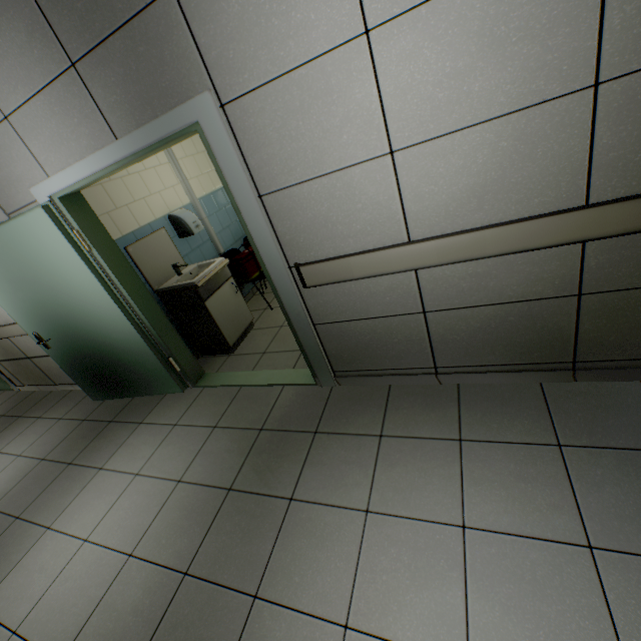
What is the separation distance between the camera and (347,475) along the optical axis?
2.04 metres

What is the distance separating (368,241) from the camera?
1.93 m

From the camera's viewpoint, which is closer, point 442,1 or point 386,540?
point 442,1

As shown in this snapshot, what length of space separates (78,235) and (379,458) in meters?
2.87

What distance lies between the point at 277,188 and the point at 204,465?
2.11 meters

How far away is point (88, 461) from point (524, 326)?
3834 millimetres

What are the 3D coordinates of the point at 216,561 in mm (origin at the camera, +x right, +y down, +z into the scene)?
(-602, 1400, 1862)

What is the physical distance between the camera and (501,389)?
2178mm

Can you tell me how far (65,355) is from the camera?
11.5 feet

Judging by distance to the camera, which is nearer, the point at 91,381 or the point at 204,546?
the point at 204,546

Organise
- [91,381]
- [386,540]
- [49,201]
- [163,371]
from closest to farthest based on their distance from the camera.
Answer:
[386,540] → [49,201] → [163,371] → [91,381]

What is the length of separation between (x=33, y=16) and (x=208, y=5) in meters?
1.10

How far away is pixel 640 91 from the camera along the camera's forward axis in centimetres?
124

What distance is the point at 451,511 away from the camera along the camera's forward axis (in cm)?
167

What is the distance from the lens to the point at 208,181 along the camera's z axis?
14.8ft

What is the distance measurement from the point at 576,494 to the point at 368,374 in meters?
1.40

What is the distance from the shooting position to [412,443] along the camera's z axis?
2.07m

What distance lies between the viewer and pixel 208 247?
438cm

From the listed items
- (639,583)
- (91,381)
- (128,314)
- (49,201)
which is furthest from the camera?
(91,381)

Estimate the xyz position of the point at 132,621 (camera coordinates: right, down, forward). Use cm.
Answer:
(-102, 164, 175)

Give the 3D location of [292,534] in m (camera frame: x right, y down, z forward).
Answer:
(-0.16, 1.23, 1.84)

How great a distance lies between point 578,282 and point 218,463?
264cm

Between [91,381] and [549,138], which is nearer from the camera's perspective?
[549,138]
